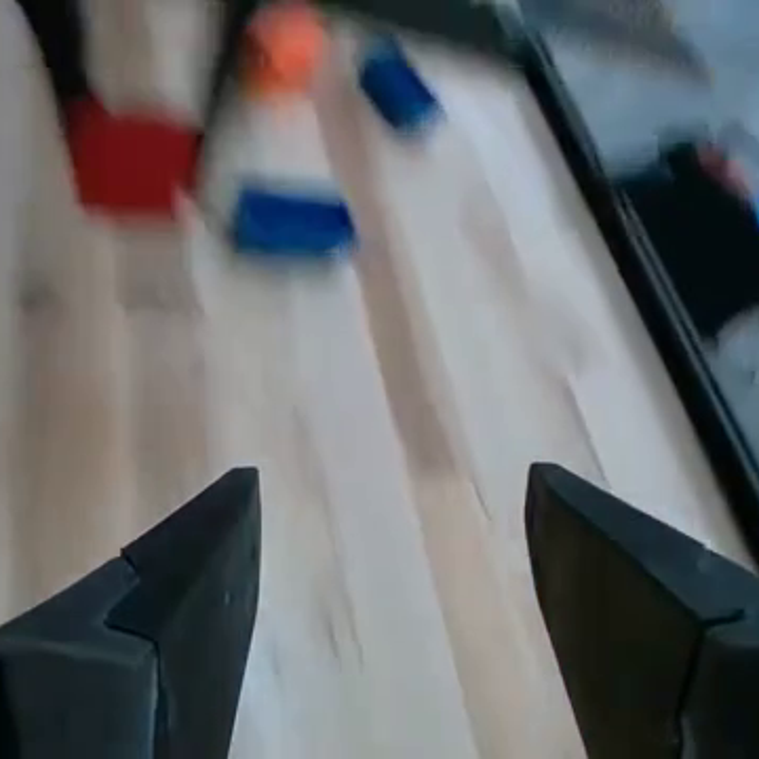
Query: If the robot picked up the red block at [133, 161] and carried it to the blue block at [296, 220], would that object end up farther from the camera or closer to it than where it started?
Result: Farther
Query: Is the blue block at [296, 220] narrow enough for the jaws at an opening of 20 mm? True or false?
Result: False
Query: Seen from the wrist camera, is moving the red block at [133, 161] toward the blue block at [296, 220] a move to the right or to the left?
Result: Right
